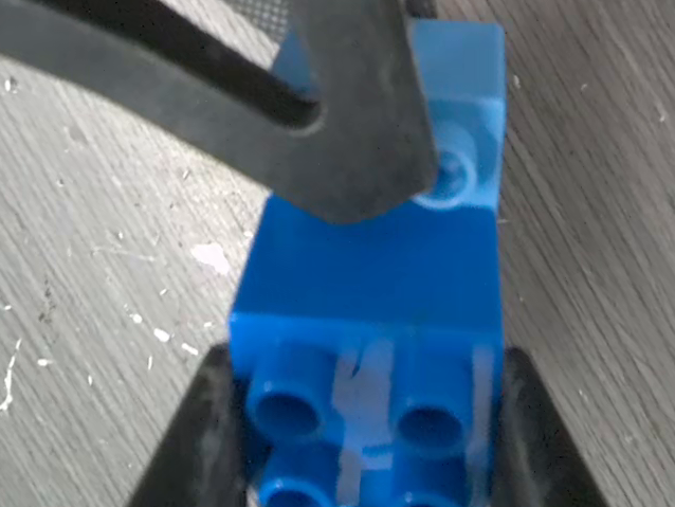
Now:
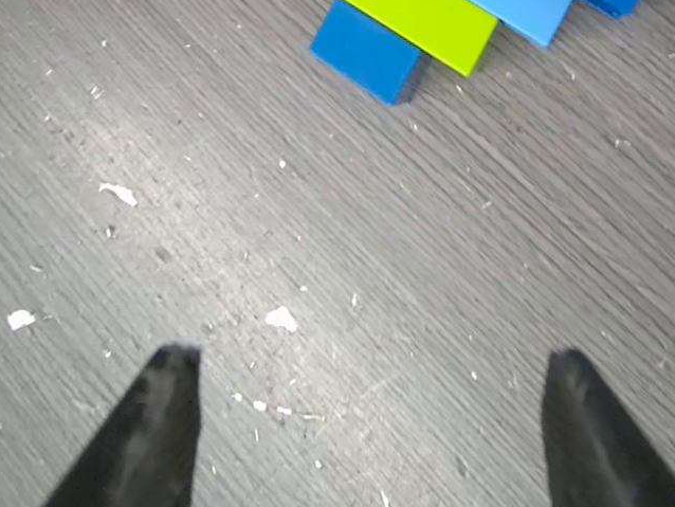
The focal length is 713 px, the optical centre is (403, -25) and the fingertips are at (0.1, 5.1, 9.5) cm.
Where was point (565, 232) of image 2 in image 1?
[582, 280]
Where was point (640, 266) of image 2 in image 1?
[650, 343]
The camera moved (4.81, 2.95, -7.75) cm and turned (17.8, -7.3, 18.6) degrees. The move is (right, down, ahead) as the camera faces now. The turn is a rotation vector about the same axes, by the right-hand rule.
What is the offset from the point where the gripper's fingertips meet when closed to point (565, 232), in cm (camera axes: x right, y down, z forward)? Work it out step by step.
Same point in image 1: (582, 280)
Lens distortion: small
With the camera's turn undone = (582, 280) rotated by (-17.8, 7.3, -18.6) degrees = (885, 500)
Parallax in x = 885 - 565 = 320 px
Pixels from centre = 885 - 403 = 482 px
Depth = (focal length * move right - pixels from centre * move ahead) / parallax = (713 * 4.81 - 482 * (-7.75)) / 320 = (3429.53 - (-3735.5)) / 320 = 7165.03 / 320 = 22.4 cm
Right of the camera ~ 5.1 cm
Down from the camera ~ 7.5 cm
From the fingertips = (right, down, depth) - fingertips = (5.1, 7.5, 22.4) - (0.1, 5.1, 9.5) = (5.0, 2.4, 12.9) cm
Would closing now pinch that exact spot? no
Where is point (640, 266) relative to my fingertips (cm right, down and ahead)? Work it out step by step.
Same point in image 1: (650, 343)
Lens distortion: small
With the camera's turn undone = (650, 343) rotated by (-17.8, 7.3, -18.6) degrees = (1017, 570)
Parallax in x = 1017 - 640 = 377 px
Pixels from centre = 1017 - 403 = 614 px
Depth = (focal length * move right - pixels from centre * move ahead) / parallax = (713 * 4.81 - 614 * (-7.75)) / 377 = (3429.53 - (-4758.5)) / 377 = 8188.03 / 377 = 21.7 cm
Right of the camera ~ 7.2 cm
Down from the camera ~ 8.3 cm
From the fingertips = (right, down, depth) - fingertips = (7.2, 8.3, 21.7) - (0.1, 5.1, 9.5) = (7.1, 3.2, 12.2) cm
Would closing now pinch that exact spot? no
